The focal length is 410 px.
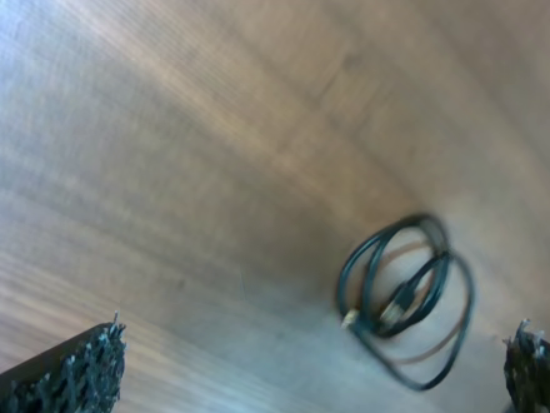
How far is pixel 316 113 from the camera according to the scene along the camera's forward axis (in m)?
0.265

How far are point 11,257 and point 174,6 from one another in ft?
0.527

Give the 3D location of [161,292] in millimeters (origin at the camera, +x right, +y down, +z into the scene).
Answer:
(-70, 53, 262)

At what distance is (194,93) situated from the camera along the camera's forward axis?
0.240m

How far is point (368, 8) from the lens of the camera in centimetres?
25.8

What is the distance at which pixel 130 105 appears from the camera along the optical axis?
23.2 cm

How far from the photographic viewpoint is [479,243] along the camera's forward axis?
1.106ft

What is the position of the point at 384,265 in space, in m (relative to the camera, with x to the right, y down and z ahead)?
(0.086, 0.046, 0.310)

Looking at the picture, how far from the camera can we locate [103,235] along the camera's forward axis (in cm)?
24.4

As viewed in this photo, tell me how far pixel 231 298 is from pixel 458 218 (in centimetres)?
19.3

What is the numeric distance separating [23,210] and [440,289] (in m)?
0.299

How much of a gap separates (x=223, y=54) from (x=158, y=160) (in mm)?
72

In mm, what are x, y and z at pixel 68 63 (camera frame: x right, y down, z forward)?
(-105, -73, 219)

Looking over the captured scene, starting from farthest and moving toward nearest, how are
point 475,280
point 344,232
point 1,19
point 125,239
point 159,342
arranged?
1. point 475,280
2. point 344,232
3. point 159,342
4. point 125,239
5. point 1,19

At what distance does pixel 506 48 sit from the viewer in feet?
0.979

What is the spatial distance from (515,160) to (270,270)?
231 millimetres

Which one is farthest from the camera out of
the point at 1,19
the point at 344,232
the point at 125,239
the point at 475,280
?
the point at 475,280

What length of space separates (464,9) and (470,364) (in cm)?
31.5

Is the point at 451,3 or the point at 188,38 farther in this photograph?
the point at 451,3

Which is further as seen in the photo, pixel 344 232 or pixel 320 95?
pixel 344 232

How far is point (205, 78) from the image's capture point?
0.240 meters

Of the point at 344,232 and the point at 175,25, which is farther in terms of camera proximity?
the point at 344,232

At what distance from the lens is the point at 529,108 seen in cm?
32.0
